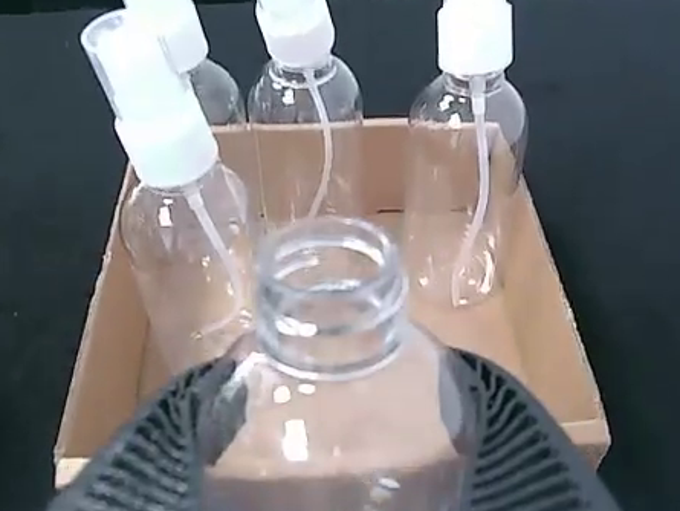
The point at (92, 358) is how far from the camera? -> 22.3 centimetres
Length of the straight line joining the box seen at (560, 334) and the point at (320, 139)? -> 10.6 centimetres
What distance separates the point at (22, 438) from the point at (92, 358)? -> 5.3 centimetres
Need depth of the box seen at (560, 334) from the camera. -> 22.0 centimetres
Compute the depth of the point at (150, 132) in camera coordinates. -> 17.4 centimetres
